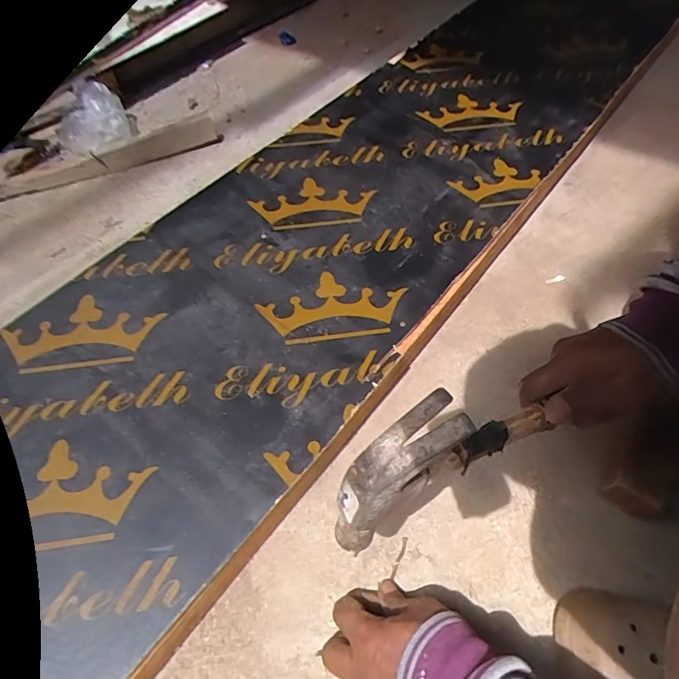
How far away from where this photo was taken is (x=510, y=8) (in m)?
0.993

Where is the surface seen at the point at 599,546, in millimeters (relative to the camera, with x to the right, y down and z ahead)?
(243, 193, 429)

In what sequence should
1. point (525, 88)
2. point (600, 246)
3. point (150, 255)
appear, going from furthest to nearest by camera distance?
point (525, 88)
point (600, 246)
point (150, 255)

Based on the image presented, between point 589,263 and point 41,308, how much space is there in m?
0.693

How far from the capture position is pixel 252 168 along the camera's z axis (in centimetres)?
67.5

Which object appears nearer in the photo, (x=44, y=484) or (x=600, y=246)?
(x=44, y=484)

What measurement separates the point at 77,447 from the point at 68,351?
0.381ft

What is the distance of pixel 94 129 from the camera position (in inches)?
31.74

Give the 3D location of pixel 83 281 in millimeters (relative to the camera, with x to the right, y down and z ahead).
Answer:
(-302, -68, 542)

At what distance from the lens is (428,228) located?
59.8 centimetres

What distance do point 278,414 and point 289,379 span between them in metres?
0.040

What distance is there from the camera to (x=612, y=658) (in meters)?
0.337

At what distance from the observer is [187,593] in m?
0.368

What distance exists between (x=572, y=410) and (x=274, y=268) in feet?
1.206

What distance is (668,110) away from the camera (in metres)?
0.850

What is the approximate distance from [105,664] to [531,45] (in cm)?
110.3

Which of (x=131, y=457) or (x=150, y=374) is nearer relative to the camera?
(x=131, y=457)

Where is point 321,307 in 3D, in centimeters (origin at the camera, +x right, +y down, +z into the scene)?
(-2.0, -3.7, 52.8)

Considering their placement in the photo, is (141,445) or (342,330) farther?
(342,330)

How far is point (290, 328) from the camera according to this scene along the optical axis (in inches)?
20.12

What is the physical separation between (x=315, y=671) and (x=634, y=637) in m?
0.247

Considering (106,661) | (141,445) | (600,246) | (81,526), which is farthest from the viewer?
(600,246)

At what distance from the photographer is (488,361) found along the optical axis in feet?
1.763
